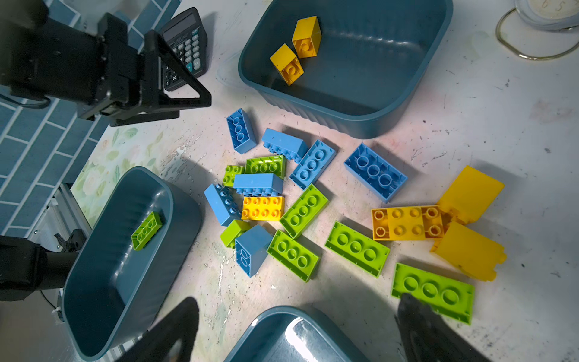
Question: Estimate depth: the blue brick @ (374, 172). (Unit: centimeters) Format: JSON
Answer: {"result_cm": 23.9}

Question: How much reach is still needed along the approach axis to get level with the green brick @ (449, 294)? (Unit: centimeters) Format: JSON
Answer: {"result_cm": 6.4}

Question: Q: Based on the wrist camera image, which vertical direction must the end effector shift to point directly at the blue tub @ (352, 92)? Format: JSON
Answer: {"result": "up"}

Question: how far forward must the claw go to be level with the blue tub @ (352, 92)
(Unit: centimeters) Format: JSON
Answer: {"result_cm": 25.3}

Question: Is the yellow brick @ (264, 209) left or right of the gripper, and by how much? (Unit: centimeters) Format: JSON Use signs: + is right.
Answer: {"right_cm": -3.9}

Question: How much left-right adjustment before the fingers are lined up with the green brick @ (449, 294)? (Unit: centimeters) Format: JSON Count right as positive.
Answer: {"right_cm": 14.5}

